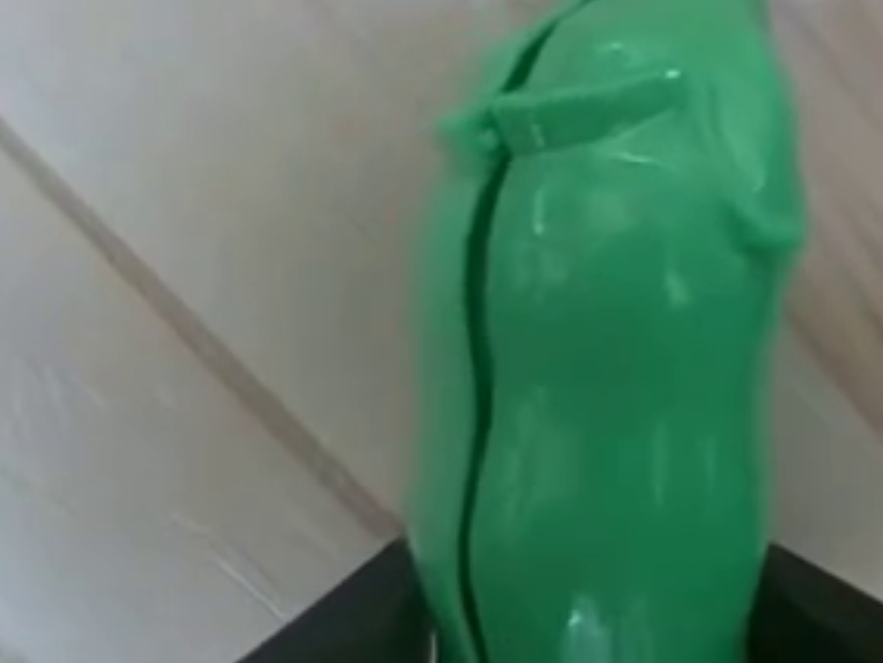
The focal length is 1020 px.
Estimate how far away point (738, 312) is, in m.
0.081
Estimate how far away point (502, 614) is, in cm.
8.7
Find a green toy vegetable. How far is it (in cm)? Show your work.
Pixel: (592, 462)
Endpoints: (418, 387), (767, 422)
Apparent size = √((767 − 418)² + (422 − 387)²) = 351 px
Actual size ≈ 3.1 cm
Depth = focal length × actual size / apparent size = 1020 × 3.1 / 351 = 9.0 cm
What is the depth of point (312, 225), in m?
0.100
